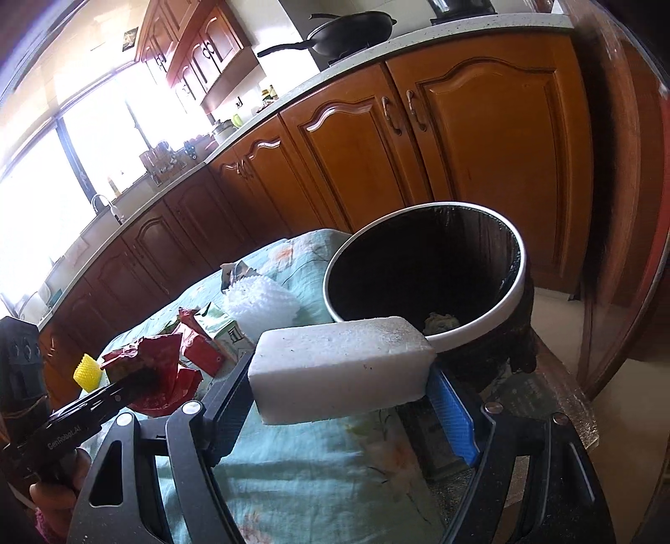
am i right that the white foam block at (339, 368) is further from camera than the surface at (236, 304)
(A) Yes
(B) No

(B)

Is the surface at (483, 166) further back in the scene than the wrapper at (158, 366)?
(A) Yes
(B) No

(A)

Tell me how much more distant the surface at (272, 324) is than the surface at (460, 330).
(A) 187 mm
(B) 92 mm

(B)

Checking: how far is the surface at (273, 399) from my camera right now?
(A) 172 mm
(B) 54 mm
(C) 306 mm
(D) 96 mm

(D)

please estimate depth for the surface at (247, 496)
(A) 138 mm
(B) 280 mm

(A)

Tell me how far into the scene the surface at (222, 244) sits, measured from the camera.
(A) 2921 mm
(B) 1567 mm
(C) 5446 mm

(B)

